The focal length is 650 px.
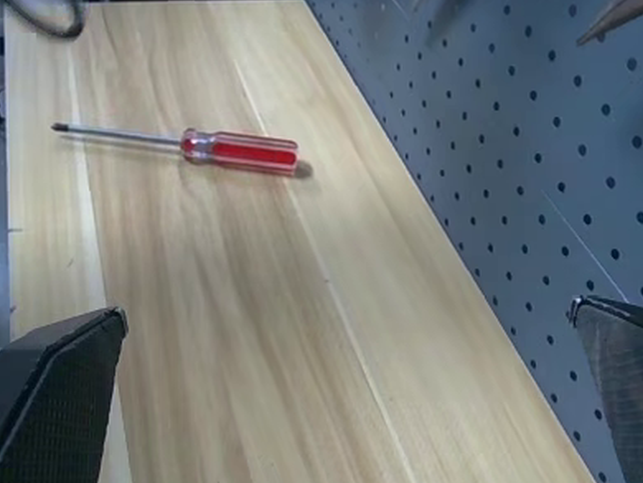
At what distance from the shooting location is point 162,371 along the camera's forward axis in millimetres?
346

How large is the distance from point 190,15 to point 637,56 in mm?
434

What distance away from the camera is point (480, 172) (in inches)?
16.09

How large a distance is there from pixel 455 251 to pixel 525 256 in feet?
0.23

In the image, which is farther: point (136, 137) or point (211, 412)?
point (136, 137)

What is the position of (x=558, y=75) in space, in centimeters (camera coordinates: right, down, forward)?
(11.8, -8.3, 33.2)

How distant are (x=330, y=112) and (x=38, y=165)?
227 mm

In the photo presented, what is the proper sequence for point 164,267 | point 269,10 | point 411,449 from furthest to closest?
point 269,10 > point 164,267 > point 411,449

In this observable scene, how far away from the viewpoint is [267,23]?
618 mm

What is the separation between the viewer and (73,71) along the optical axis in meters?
0.52

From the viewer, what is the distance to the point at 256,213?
0.44 meters

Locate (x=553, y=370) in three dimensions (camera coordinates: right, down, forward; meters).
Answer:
(0.130, 0.072, 0.367)

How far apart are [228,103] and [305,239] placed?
0.16 meters

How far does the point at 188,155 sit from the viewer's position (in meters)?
0.46

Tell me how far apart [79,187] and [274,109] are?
0.17 m

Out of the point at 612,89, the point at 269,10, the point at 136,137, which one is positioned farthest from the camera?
the point at 269,10

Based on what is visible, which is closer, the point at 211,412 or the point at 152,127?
the point at 211,412

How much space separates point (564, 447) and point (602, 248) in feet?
0.38

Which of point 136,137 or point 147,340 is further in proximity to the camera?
point 136,137

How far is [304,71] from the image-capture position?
1.868ft

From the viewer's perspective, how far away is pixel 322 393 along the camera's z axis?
35.4cm

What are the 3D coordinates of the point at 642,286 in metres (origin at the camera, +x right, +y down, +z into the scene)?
(0.146, 0.020, 0.300)

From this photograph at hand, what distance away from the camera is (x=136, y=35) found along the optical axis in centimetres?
57.2
